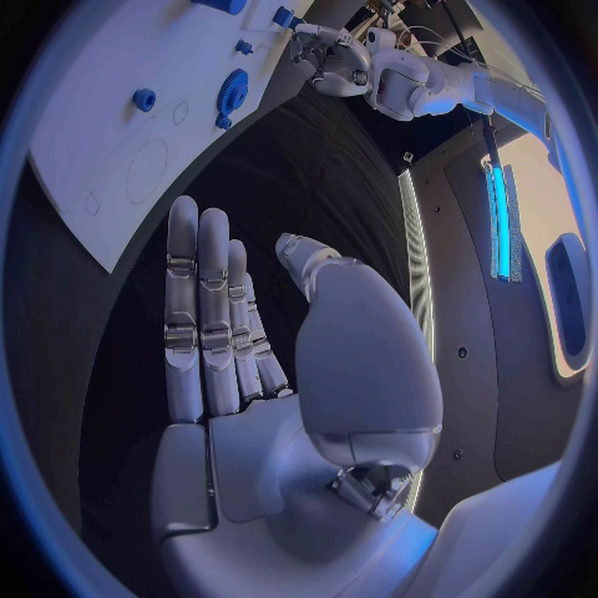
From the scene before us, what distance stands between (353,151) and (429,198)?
46.52 inches

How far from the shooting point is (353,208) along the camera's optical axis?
4.082ft

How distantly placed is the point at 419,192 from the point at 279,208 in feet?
7.624

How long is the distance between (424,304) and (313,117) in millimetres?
1735

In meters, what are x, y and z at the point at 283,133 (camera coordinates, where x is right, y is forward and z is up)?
(-0.071, 0.913, 0.876)

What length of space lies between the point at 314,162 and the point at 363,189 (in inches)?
25.13

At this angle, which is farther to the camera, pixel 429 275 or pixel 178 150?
pixel 429 275

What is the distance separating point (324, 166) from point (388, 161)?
2128mm

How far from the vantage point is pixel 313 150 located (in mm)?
1074

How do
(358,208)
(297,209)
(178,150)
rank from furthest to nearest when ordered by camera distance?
(358,208)
(297,209)
(178,150)

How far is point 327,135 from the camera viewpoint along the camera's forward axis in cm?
124.2

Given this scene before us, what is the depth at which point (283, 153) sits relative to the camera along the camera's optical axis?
88.4cm

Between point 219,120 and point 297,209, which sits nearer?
point 219,120

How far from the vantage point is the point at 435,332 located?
1.158m

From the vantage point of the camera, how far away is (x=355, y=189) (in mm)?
1330

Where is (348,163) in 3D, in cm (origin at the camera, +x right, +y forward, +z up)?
(51.0, 135.0, 102.1)

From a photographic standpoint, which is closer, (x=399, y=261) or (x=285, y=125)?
(x=285, y=125)

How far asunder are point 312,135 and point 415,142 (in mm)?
2217

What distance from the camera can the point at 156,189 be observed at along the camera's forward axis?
0.517ft

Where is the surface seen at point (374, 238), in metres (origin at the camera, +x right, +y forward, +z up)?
(0.713, 1.362, 0.428)

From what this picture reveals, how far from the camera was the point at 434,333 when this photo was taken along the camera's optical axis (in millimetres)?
1164

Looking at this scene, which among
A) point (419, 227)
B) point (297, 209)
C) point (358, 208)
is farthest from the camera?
point (419, 227)

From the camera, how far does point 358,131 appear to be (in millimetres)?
1757
